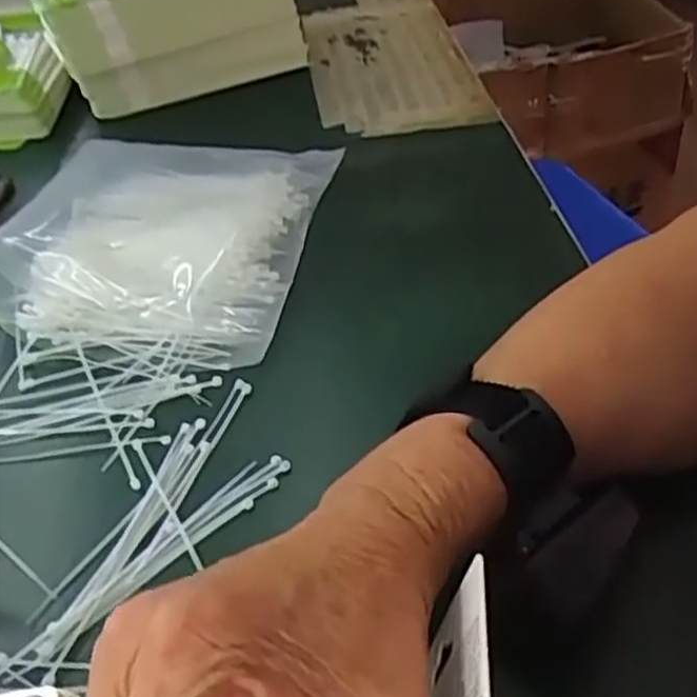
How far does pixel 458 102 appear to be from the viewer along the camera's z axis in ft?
1.959

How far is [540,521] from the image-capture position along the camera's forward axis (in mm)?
302

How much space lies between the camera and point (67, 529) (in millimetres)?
381

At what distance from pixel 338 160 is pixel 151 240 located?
0.137 m

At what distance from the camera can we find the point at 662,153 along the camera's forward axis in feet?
4.324

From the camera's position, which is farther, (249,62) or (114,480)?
(249,62)

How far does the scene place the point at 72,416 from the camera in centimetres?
42.0

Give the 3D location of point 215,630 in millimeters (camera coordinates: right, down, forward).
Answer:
(-33, 70, 207)

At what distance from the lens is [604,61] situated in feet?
3.702

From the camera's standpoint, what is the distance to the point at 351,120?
59.3 centimetres

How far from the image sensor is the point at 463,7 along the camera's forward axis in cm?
124.7

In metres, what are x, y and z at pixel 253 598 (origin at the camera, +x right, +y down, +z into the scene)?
(-0.025, 0.066, 0.218)

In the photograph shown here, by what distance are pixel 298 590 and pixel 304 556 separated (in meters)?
0.014

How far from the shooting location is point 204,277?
45.8 centimetres

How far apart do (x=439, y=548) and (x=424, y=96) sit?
0.437 m

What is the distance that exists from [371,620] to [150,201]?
36.0 cm

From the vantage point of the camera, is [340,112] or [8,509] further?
[340,112]

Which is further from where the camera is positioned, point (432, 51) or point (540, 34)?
point (540, 34)

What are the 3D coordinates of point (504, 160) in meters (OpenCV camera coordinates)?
(0.106, -0.127, 0.542)

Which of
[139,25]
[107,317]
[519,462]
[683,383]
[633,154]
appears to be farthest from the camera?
[633,154]

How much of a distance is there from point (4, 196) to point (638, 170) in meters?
1.065

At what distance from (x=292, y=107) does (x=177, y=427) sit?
30.7cm

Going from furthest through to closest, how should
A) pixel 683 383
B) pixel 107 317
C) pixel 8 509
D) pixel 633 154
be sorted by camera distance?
pixel 633 154, pixel 107 317, pixel 8 509, pixel 683 383
